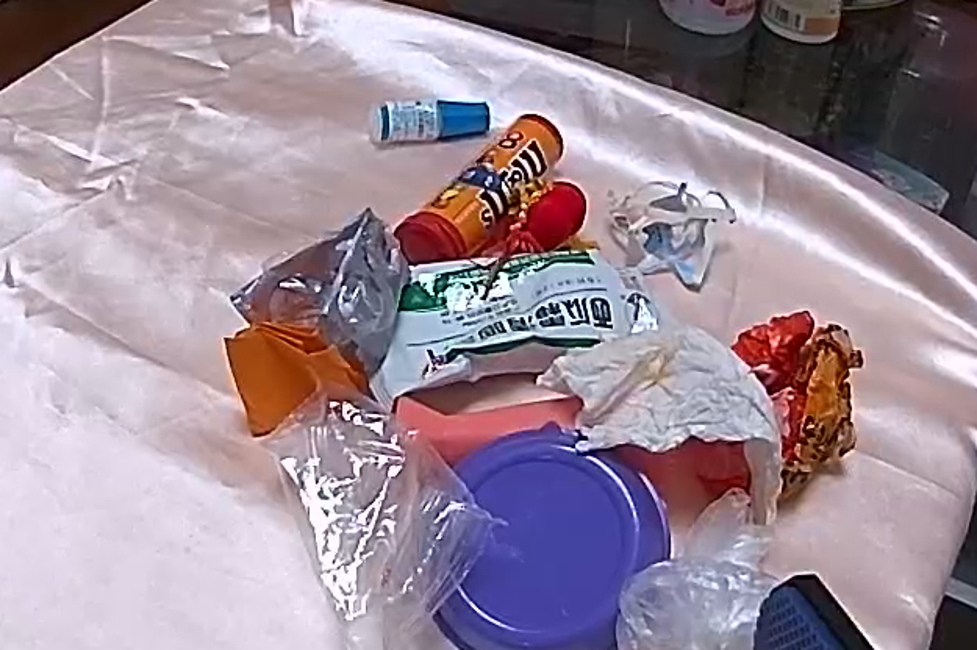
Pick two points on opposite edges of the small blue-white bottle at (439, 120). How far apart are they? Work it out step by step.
True size ≈ 5.6 cm
Opposite edges: (379, 124), (493, 117)
Size in pixels = sqrt((493 - 379)^2 + (124 - 117)^2) = 114 px
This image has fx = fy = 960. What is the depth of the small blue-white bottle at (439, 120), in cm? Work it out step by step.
Distance = focal length * true size / size in pixels = 960 * 5.6 / 114 = 47.2 cm
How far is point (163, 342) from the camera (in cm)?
37.8
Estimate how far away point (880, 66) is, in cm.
51.4
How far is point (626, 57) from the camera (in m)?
0.523
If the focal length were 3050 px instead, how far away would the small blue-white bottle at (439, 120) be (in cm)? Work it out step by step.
Distance = focal length * true size / size in pixels = 3050 * 5.6 / 114 = 149.8 cm
